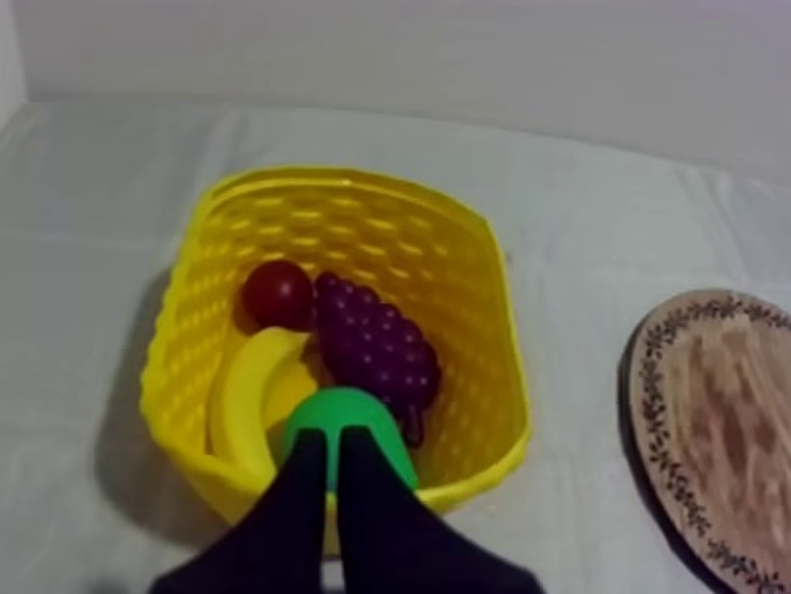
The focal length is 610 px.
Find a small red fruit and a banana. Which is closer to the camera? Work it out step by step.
Small red fruit: pixel (277, 293), depth: about 41.8 cm
Banana: pixel (243, 395), depth: about 36.8 cm
Compare the depths: 36.8 < 41.8
Answer: banana
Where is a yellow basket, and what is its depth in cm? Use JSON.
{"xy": [333, 190], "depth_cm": 41.1}
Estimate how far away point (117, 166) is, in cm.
57.1
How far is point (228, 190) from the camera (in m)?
0.392
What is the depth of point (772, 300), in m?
0.512
